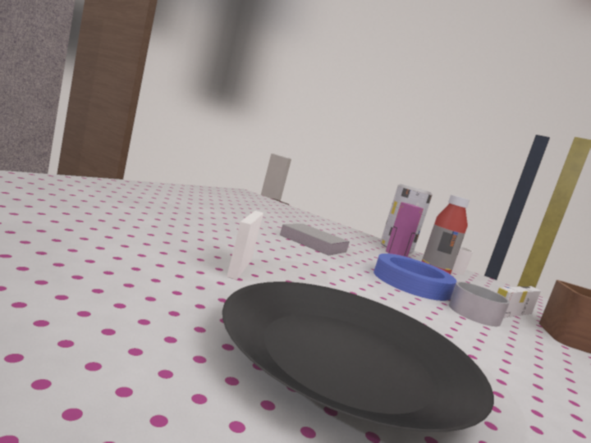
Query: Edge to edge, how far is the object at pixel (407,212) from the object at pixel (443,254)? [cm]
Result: 4 cm
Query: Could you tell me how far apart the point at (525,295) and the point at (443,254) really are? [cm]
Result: 13 cm
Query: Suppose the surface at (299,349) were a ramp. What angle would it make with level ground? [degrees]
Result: 0 deg
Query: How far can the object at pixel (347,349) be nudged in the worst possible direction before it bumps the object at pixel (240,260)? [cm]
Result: 5 cm
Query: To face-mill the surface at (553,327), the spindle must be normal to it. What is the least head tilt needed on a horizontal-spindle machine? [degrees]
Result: 0 deg
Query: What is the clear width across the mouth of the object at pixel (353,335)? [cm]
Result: 19 cm
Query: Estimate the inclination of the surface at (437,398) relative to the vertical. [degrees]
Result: 67 deg
